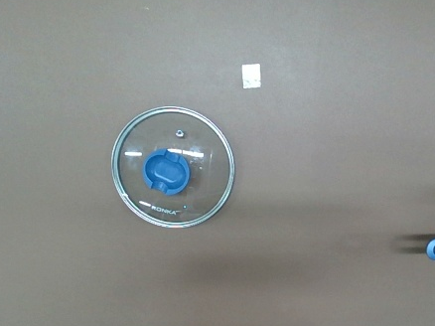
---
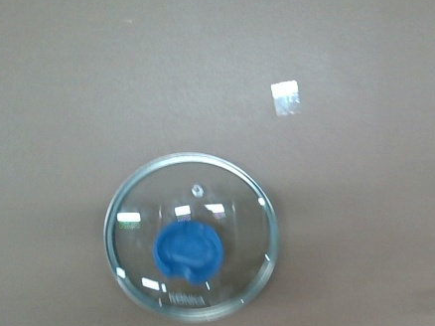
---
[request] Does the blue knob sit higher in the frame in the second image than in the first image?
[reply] no
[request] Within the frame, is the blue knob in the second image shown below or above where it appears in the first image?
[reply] below
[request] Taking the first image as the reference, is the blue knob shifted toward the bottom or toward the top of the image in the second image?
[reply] toward the bottom
